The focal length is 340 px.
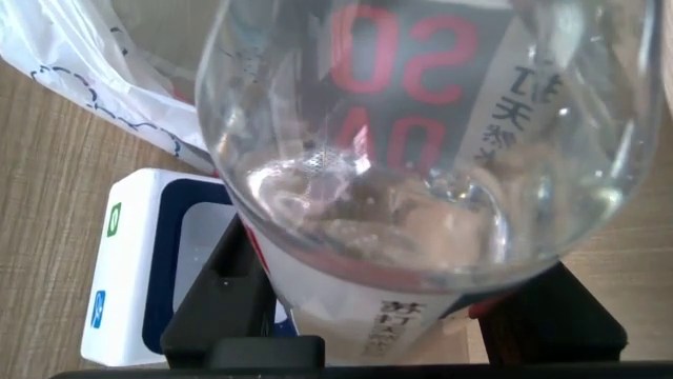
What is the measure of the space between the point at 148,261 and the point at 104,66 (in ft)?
0.326

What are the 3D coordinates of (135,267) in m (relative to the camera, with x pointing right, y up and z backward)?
(-0.094, -0.039, -0.160)

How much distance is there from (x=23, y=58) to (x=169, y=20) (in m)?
0.107

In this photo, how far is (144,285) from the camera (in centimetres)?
15.9

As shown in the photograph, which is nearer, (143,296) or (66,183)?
(143,296)

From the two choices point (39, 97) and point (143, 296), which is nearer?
point (143, 296)

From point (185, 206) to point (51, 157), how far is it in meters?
0.089

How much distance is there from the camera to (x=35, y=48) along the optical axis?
0.592 feet

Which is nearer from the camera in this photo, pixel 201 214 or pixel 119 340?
pixel 119 340

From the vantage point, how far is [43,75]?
0.185 metres

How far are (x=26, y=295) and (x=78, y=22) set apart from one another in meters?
0.139

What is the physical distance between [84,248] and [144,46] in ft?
0.474

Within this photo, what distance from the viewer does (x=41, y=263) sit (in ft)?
0.588

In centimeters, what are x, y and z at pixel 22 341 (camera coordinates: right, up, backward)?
(-15.5, -7.8, -16.8)

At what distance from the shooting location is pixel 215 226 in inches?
7.34

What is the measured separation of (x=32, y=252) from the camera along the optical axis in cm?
17.8

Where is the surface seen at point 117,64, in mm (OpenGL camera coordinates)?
(-111, 61, -173)

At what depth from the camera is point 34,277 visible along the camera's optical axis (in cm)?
17.6

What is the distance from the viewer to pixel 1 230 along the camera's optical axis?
0.567 feet

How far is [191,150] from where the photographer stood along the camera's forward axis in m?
0.210

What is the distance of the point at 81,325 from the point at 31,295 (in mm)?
29
